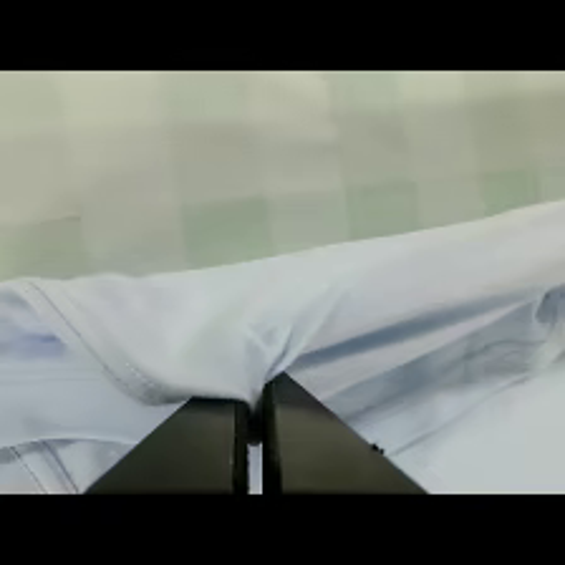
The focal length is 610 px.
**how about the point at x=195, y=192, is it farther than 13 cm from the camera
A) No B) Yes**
B

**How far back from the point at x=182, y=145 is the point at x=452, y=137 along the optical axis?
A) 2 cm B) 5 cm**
B

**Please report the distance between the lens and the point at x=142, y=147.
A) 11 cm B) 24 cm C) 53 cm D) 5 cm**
B

